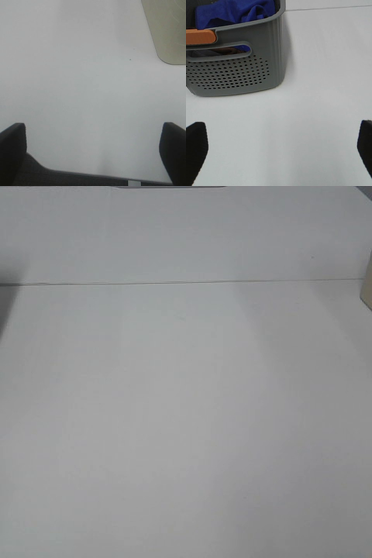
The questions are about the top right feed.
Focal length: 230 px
From where this photo was taken, how far away is the grey perforated basket at pixel (x=233, y=73)?
(A) 86 centimeters
(B) 21 centimeters
(C) 10 centimeters
(D) 42 centimeters
(D)
How far does the camera sit from pixel (x=291, y=131)?
(A) 43 centimeters
(B) 64 centimeters
(C) 94 centimeters
(D) 29 centimeters
(A)
Looking from the camera, how much further away is the royal-blue towel at pixel (x=233, y=12) than the orange handle at pixel (x=187, y=37)?
(A) 25 centimeters
(B) 39 centimeters
(C) 10 centimeters
(D) 16 centimeters
(D)
Relative to the camera, is pixel (x=311, y=79) farther off than pixel (x=369, y=131)?
(A) No
(B) Yes
(B)
